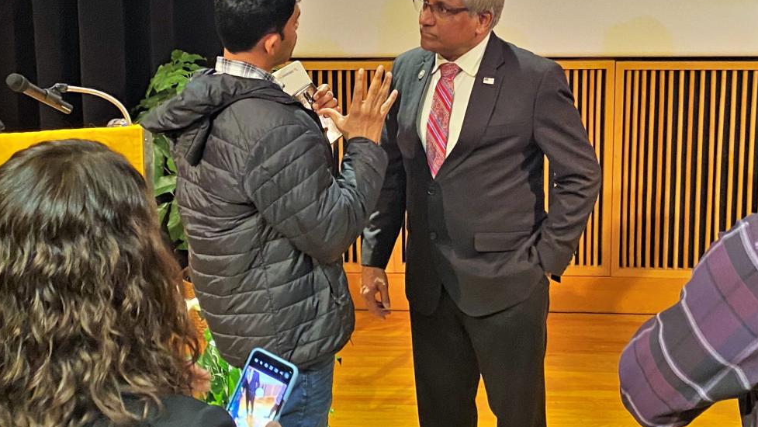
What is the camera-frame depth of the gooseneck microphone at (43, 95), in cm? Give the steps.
Opposite edges: (6, 78), (73, 107)
Physical size across the view: about 16.1 cm
Size in pixels = sqrt((73 - 6)^2 + (107 - 78)^2) = 73 px
Focal length: about 890 px
Distance = focal length * physical size / size in pixels = 890 * 16.1 / 73 = 196.3 cm
